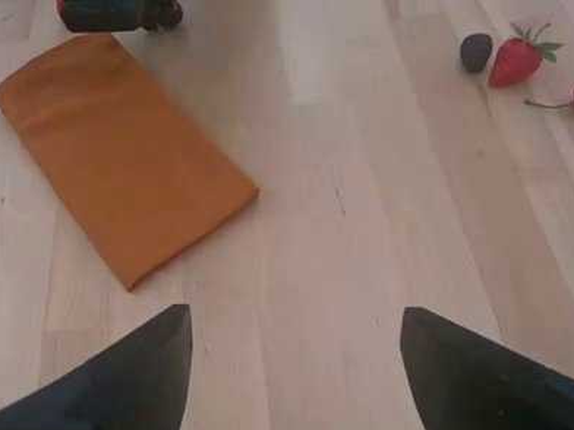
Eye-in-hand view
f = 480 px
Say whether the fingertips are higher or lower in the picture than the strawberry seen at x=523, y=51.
Lower.

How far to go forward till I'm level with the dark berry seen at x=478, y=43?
~30.2 cm.

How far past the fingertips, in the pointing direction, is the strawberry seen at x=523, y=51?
~27.9 cm.

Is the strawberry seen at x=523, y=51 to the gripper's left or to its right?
Right.

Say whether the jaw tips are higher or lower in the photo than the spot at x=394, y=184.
Lower.

